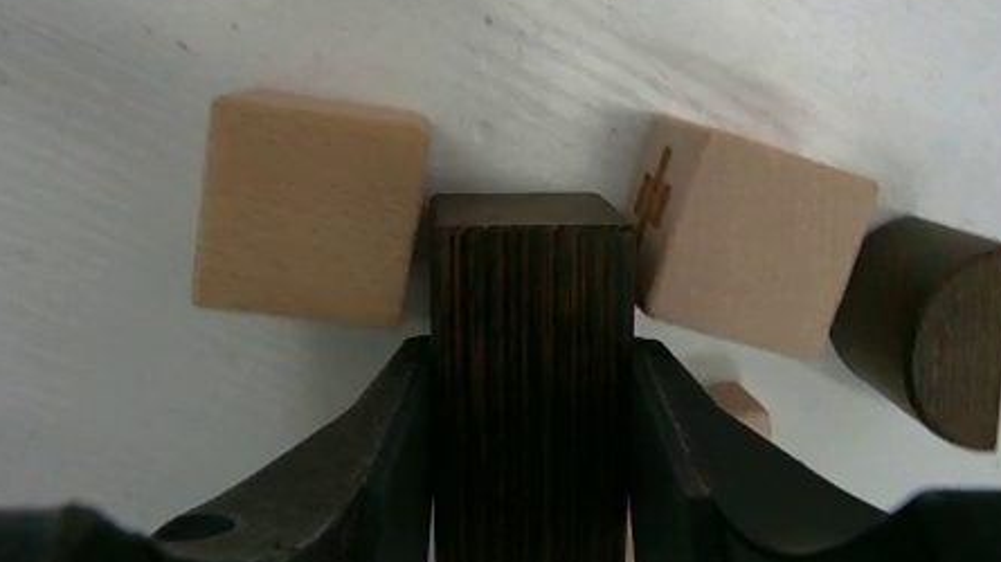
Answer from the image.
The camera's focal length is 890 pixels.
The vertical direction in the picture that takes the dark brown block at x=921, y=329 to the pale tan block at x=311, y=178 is up.
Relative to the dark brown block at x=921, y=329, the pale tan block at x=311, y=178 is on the left in the image.
